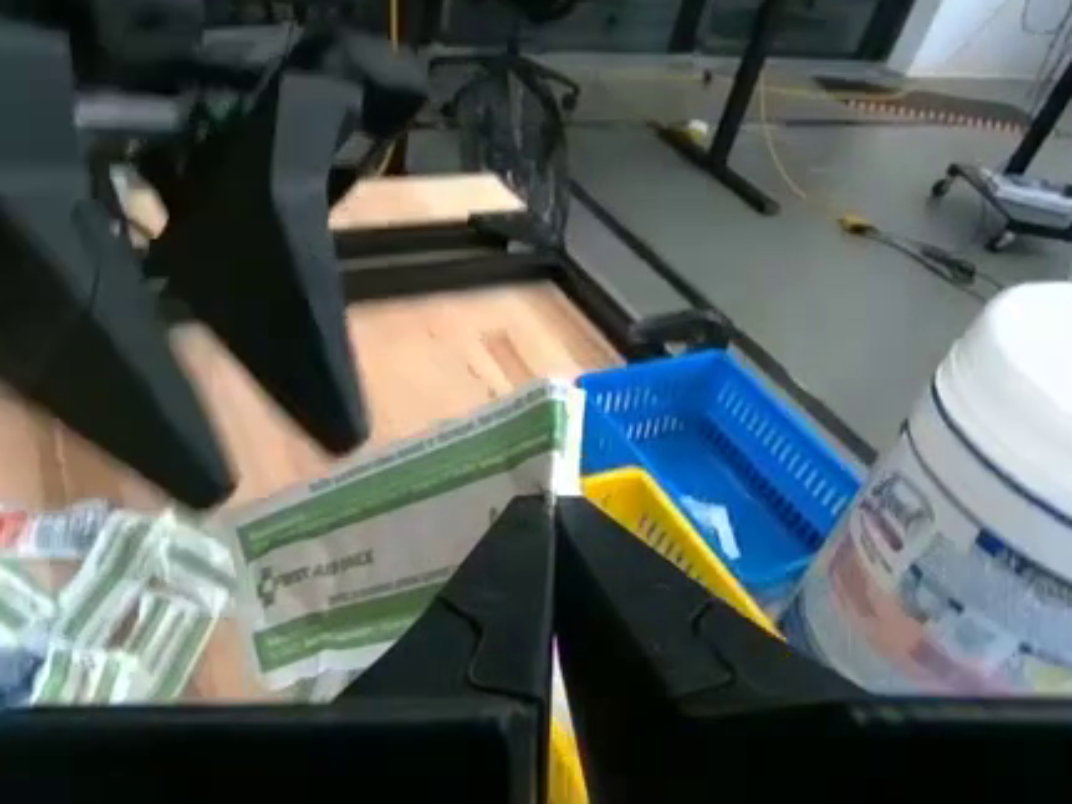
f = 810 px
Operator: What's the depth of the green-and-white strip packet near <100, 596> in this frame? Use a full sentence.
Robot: The green-and-white strip packet near <100, 596> has a depth from the camera of 35.1 cm.
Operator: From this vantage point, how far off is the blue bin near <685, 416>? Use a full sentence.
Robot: Looking through the camera, the blue bin near <685, 416> is about 50.9 cm away.
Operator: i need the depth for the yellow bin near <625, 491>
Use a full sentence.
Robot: In this image, the depth of the yellow bin near <625, 491> is roughly 39.6 cm.
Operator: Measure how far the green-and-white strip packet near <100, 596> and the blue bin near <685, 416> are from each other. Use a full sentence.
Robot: The green-and-white strip packet near <100, 596> and the blue bin near <685, 416> sit about 34.3 cm from each other.
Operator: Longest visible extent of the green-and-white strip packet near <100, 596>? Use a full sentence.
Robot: The longest side of the green-and-white strip packet near <100, 596> is approximately 6.6 cm.
